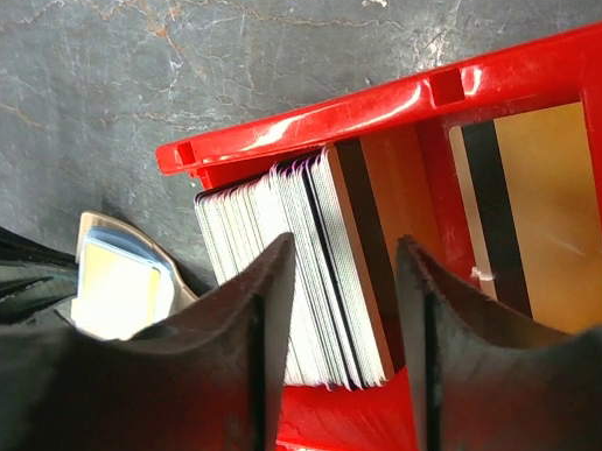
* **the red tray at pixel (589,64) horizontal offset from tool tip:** Right 4.5 cm
